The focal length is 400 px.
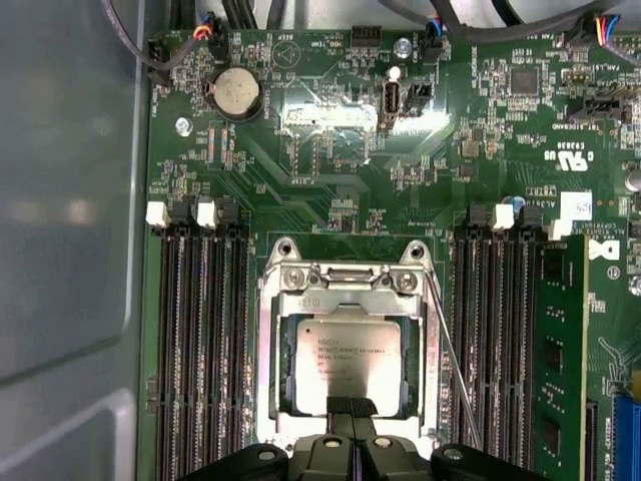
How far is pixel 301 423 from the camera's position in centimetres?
16.2

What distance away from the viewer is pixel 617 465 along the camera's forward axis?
0.529 feet

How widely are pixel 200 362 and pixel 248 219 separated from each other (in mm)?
64

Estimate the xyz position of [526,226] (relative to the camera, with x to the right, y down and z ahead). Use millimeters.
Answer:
(79, -7, 152)

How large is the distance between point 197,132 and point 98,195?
5.1 centimetres

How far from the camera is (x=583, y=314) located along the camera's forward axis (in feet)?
0.433

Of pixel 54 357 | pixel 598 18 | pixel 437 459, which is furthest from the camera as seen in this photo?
pixel 598 18

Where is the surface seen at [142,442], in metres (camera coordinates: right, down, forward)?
(-0.077, 0.085, 0.170)

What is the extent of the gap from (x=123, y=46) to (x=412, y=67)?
0.392ft

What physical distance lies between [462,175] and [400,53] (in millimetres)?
59

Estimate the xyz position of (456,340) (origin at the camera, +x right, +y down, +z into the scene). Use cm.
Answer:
(5.6, 3.9, 16.4)

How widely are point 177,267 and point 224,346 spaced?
0.130ft

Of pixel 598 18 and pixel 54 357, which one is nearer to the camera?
pixel 54 357

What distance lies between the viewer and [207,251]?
0.168 m

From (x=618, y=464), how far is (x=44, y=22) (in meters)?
0.260

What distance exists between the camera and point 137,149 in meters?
0.169

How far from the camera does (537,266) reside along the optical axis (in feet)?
0.523

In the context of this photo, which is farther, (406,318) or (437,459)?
(406,318)

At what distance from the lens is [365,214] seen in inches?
6.66

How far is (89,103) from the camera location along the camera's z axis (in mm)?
138

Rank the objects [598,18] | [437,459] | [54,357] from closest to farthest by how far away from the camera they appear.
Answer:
1. [437,459]
2. [54,357]
3. [598,18]

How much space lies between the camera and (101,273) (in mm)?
147

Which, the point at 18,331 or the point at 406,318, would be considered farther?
the point at 406,318
